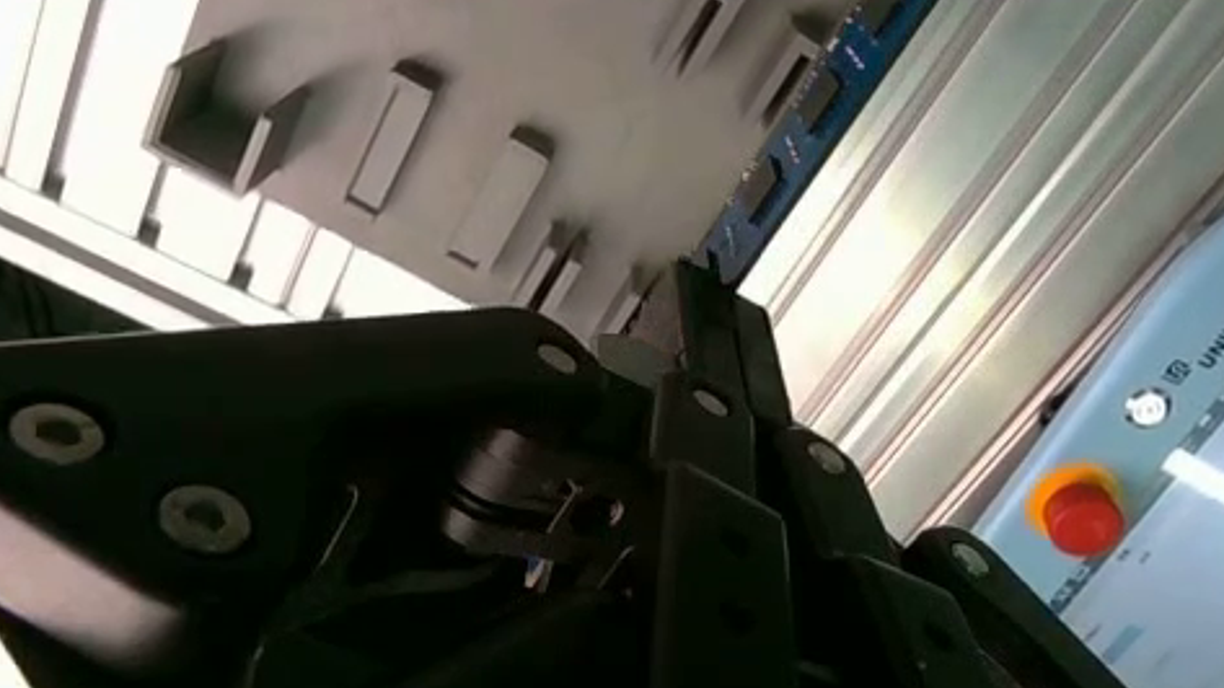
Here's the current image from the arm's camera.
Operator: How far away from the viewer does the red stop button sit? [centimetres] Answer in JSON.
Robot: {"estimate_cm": 40.2}
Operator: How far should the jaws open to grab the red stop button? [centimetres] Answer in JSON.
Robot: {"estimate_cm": 2.8}
